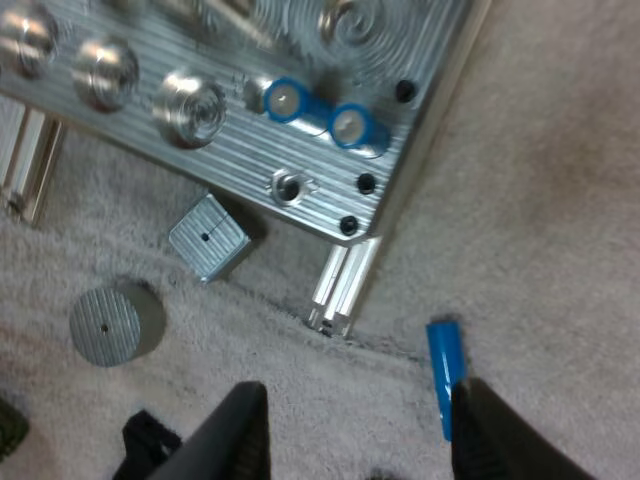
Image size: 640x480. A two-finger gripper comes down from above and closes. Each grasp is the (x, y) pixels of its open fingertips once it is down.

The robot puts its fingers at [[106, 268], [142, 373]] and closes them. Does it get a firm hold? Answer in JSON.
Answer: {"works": true}

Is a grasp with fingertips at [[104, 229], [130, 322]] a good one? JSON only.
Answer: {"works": false, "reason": "finger_hits_object"}

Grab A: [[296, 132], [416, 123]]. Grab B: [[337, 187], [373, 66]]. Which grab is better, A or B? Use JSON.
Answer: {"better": "B", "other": "blocked"}

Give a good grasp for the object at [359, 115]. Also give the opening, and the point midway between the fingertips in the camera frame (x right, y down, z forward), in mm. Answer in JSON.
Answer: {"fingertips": [[349, 174], [381, 87]], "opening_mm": 41, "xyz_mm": [17, -54, 275]}

